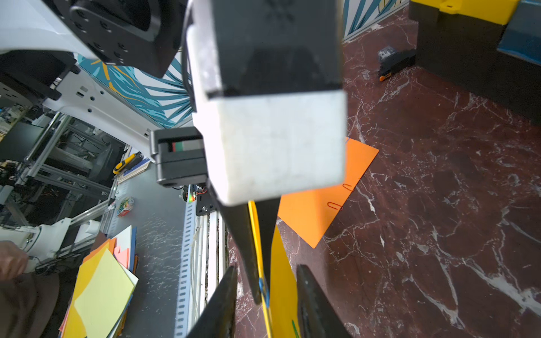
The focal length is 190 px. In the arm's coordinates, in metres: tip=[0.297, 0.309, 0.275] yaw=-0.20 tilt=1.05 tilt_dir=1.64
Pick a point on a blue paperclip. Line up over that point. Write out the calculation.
Blue paperclip: at (263, 287)
Spot straight below the gripper: (335, 283)
Gap right in the image ≈ -0.013 m
Gap up in the image ≈ -0.005 m
Image right, in the arm's axes = (cos(yaw), sin(yaw)) = (cos(-0.20), sin(-0.20)) = (0.980, -0.199)
Image up, in the arm's axes = (-sin(yaw), cos(yaw)) = (0.199, 0.980)
Move = gap right · image right + gap up · image up = -0.013 · (0.980, -0.199) + (-0.005) · (0.199, 0.980) = (-0.014, -0.002) m
Goal = tip + move = (0.297, 0.309) + (-0.014, -0.002) = (0.283, 0.307) m
Distance to move = √((-0.014)² + (-0.002)²) = 0.014 m
Lined up already (within 0.02 m)? 0.014 < 0.02, so yes
